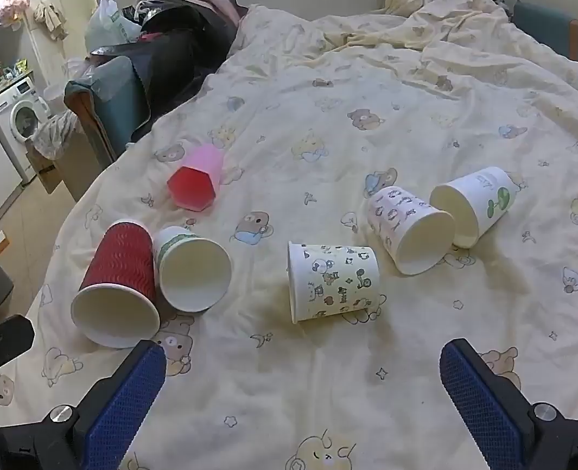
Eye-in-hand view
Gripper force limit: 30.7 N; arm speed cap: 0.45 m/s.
How much distance lies between the red ribbed paper cup at (x=120, y=278) and the pink hexagonal cup at (x=196, y=182), point to point? Spell it out.

Nineteen centimetres

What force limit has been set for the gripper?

The gripper force limit is 30.7 N.

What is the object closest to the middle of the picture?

It is a white patterned paper cup lying on its side.

Checking: how far is the red ribbed paper cup at (x=120, y=278) from my camera right now? Spell it out.

Twenty-six centimetres

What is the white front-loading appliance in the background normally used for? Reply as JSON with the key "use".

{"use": "washing clothes"}

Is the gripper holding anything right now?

No, nothing

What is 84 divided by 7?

84 divided by 7 is 12.

whether the spot at pixel (x=116, y=51) is farther from the viewer than the spot at pixel (x=93, y=208)

Yes

